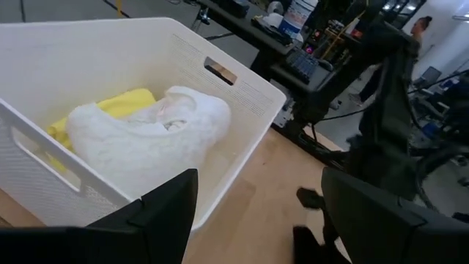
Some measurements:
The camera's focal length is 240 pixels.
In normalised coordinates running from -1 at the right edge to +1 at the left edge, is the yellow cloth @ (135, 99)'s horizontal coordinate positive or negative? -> positive
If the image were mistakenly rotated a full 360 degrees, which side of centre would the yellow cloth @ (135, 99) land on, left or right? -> left
